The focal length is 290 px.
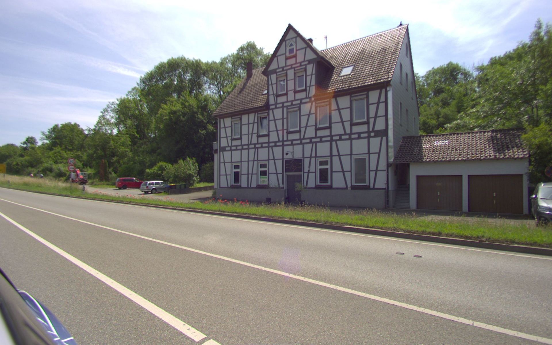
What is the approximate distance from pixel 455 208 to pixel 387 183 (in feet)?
13.2

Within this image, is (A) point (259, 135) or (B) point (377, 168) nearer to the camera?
(B) point (377, 168)

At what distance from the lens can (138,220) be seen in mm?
10373

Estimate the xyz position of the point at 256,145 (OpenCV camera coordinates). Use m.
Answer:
(-1.37, -2.20, 25.43)

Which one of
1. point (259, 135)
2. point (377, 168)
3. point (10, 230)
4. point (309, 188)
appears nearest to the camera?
point (10, 230)

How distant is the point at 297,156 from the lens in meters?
23.0

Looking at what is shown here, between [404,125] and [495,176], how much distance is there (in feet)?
25.6

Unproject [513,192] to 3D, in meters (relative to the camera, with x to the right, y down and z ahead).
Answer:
(13.10, 1.11, 15.52)

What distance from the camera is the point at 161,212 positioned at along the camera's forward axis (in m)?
13.1

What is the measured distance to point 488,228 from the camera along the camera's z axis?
6.58 metres

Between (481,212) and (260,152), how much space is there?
16.2 meters

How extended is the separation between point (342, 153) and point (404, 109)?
670 centimetres

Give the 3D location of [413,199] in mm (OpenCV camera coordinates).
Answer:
(8983, 1713, 18157)

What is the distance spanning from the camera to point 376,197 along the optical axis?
19175 mm

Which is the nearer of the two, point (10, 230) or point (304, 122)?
point (10, 230)

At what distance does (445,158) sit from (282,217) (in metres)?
12.7

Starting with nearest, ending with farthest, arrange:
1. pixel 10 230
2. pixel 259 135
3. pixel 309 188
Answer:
pixel 10 230 → pixel 309 188 → pixel 259 135

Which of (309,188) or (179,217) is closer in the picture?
(179,217)

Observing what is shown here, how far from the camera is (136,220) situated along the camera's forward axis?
34.2 feet

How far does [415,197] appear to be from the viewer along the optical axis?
1811cm

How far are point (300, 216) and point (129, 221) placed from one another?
20.1ft

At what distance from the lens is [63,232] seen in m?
8.21

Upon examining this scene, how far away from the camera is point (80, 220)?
10.7 metres
